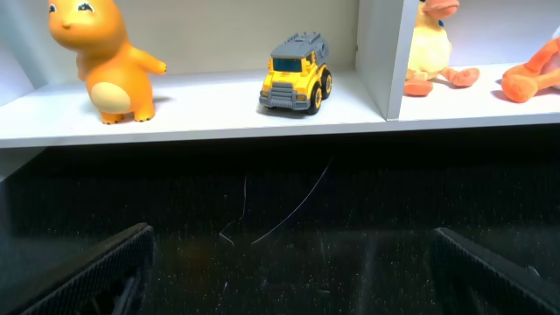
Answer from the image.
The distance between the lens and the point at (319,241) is 29 cm.
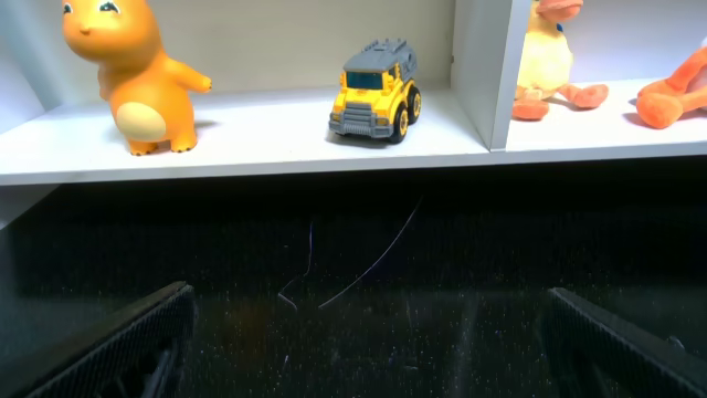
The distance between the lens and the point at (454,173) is 45 cm.
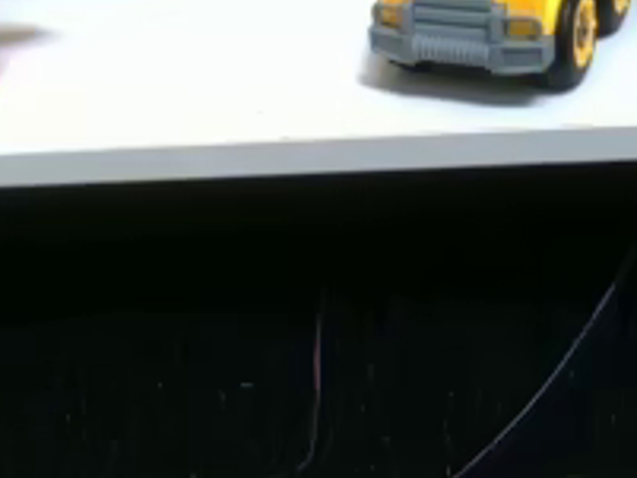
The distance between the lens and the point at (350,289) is 40 cm.
